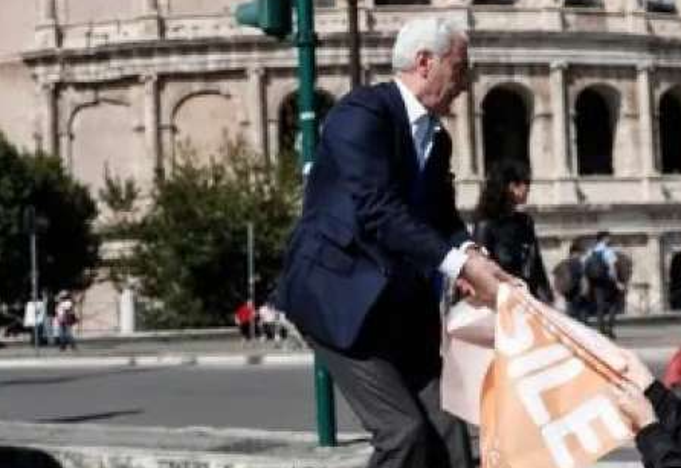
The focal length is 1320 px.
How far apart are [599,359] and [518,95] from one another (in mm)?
37521

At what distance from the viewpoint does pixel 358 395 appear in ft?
14.4

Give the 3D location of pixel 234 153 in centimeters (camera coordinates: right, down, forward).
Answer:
(-287, -220, 3608)

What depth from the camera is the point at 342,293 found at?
4355 mm

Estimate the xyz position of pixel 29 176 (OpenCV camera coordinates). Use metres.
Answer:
(-8.80, -1.66, 38.14)

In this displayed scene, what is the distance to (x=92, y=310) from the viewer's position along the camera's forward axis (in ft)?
135

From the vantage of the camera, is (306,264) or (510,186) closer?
(306,264)

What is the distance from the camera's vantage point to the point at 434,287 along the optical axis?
178 inches

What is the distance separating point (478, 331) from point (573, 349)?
0.65 m

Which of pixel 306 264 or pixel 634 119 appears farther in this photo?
pixel 634 119

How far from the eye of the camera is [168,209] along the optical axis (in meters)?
34.9

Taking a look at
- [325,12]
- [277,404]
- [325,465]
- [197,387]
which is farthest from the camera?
[325,12]

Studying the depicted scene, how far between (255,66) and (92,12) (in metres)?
5.48

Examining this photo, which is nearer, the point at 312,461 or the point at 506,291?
the point at 506,291

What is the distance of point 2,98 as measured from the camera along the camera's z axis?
4284 centimetres

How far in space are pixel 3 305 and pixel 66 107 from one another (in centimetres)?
624

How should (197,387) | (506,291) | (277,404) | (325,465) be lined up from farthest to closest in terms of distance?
(197,387) > (277,404) > (325,465) > (506,291)

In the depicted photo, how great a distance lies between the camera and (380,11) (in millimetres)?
38443

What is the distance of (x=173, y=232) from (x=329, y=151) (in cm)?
3063

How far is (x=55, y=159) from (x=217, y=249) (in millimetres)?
7794

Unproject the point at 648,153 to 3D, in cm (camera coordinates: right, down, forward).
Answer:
(941, -247, 3991)

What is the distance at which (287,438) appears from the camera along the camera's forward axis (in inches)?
338

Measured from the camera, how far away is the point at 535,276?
8624 mm
